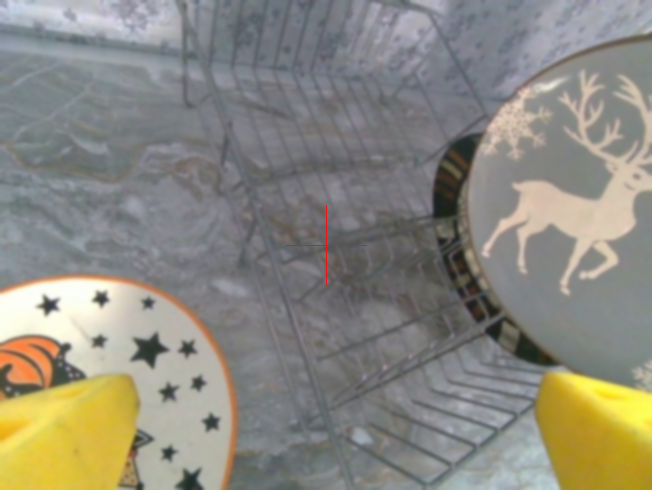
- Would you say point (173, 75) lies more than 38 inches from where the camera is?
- No.
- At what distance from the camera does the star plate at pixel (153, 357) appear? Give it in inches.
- ~11.9 inches.
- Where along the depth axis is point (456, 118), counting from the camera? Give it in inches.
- ~25.0 inches.
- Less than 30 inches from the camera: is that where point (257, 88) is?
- Yes.
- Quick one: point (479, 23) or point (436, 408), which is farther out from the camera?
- Point (479, 23).
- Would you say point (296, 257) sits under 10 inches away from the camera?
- No.
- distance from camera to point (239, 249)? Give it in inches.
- ~15.1 inches.
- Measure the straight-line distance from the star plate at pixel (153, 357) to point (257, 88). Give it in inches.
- ~12.8 inches.
